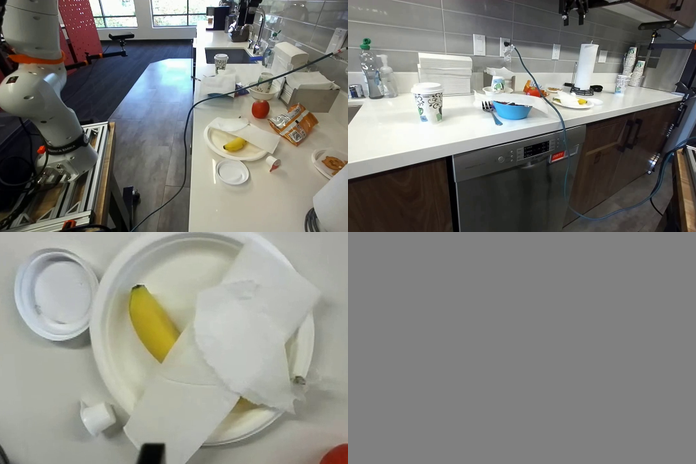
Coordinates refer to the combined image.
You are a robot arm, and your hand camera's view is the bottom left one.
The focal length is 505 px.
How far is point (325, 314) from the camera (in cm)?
49.8
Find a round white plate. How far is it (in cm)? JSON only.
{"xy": [174, 260], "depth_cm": 50.6}
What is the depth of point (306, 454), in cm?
54.2
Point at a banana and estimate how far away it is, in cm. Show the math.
Pixel: (150, 323)
Opposite edges: (130, 293), (169, 350)
Size in pixels = sqrt((169 - 130)^2 + (350 - 293)^2) = 69 px
Physical size: about 6.8 cm
Distance = focal length * physical size / size in pixels = 505 * 6.8 / 69 = 49.8 cm
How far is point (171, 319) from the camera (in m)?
0.521
